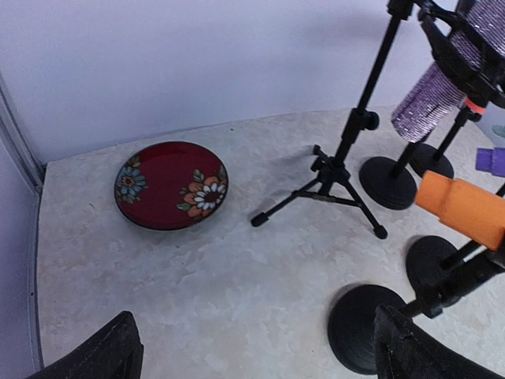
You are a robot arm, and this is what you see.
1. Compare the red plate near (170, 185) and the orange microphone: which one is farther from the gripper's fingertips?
The red plate
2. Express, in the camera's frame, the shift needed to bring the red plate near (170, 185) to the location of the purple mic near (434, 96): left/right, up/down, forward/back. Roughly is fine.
Right: 10 inches, up: 3 inches, back: 8 inches
